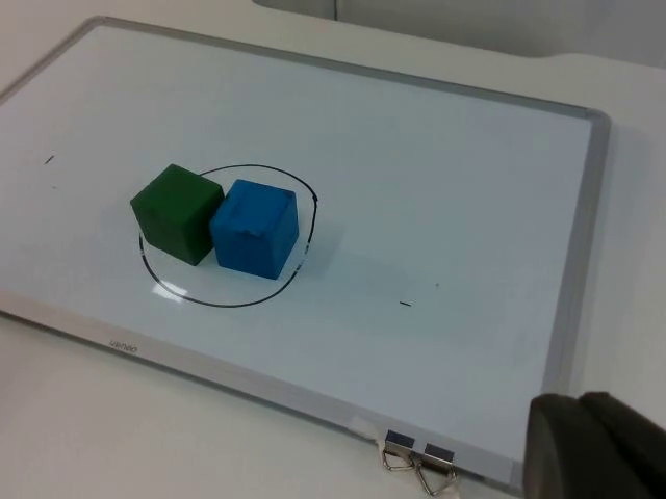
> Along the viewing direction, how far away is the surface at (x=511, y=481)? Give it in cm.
38.0 centimetres
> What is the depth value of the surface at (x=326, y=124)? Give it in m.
0.609 metres
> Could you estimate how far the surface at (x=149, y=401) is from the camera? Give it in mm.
424 millimetres
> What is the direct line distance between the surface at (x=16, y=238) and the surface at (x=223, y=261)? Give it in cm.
17.9 centimetres
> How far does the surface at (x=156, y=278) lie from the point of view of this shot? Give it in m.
0.490 metres
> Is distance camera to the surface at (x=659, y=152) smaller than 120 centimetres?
yes
